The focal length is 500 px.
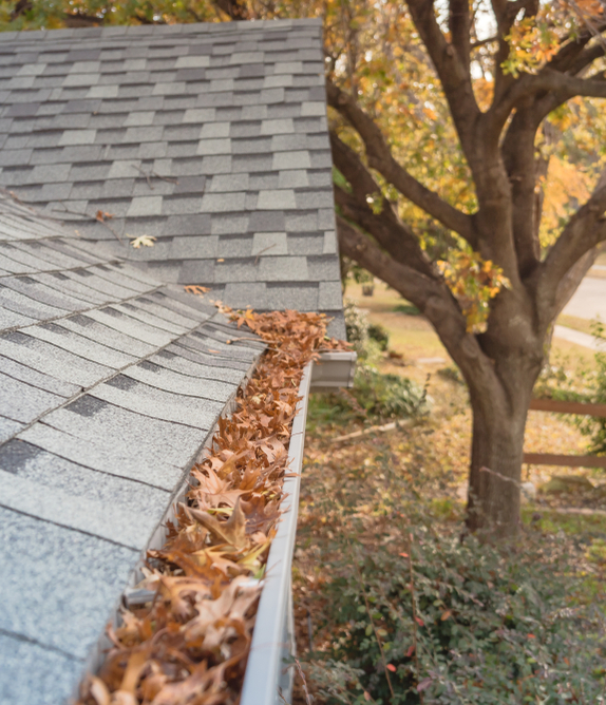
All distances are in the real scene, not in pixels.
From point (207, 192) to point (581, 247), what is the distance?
12.1 ft

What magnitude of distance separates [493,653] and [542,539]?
1138 millimetres

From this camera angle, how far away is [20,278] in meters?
2.09

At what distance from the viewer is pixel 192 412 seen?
1636 millimetres

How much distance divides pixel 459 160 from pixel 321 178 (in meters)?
4.30

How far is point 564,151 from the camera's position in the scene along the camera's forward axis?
25.4 ft

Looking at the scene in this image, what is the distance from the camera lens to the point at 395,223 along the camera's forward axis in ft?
19.0

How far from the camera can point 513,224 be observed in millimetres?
5637

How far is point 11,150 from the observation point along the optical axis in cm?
417

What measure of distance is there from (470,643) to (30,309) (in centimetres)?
311

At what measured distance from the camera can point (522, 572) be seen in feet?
11.7

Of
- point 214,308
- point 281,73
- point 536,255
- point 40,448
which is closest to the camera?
point 40,448

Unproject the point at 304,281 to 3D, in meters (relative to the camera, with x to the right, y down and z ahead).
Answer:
(0.01, -0.47, 3.30)

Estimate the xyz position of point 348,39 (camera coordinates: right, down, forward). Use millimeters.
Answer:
(549, -3741, 5977)

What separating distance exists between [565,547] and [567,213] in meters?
10.2

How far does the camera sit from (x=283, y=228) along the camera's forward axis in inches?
141

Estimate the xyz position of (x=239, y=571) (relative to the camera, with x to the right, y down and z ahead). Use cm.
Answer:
(-14, 47, 106)

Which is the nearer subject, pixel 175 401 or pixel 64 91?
pixel 175 401

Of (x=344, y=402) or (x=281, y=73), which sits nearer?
(x=281, y=73)

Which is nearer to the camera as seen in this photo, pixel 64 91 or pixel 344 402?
pixel 64 91

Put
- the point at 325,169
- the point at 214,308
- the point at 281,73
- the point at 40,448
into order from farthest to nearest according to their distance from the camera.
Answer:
the point at 281,73
the point at 325,169
the point at 214,308
the point at 40,448

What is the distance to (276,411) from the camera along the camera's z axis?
6.20 feet

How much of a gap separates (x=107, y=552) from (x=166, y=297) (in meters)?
2.21
